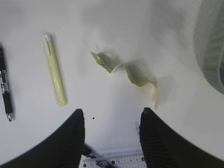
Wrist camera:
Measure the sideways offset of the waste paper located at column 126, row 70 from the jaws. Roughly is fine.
Roughly 0.03 metres right for the waste paper located at column 126, row 70.
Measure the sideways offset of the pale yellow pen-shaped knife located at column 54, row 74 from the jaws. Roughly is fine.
Roughly 0.10 metres left for the pale yellow pen-shaped knife located at column 54, row 74.
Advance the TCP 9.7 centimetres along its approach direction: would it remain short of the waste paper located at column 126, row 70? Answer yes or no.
yes
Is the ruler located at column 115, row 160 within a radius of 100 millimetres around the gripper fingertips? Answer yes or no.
no
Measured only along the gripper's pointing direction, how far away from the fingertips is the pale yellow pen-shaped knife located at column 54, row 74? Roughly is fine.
About 0.19 metres along the axis.
